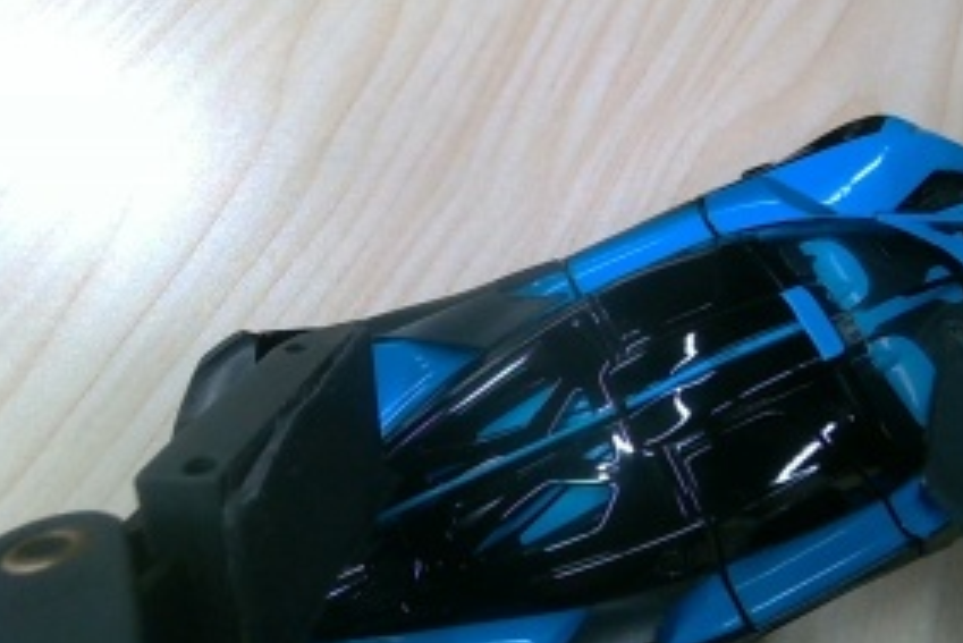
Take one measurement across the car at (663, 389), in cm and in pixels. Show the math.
Physical size ≈ 5.5 cm
Opposite edges: (604, 242), (761, 629)
Apparent size = sqrt((761 - 604)^2 + (629 - 242)^2) = 418 px
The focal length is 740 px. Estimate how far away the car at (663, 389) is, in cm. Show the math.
Depth = focal length * physical size / apparent size = 740 * 5.5 / 418 = 9.7 cm
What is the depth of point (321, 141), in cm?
16.5
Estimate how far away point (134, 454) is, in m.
0.14
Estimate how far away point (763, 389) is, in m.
0.09
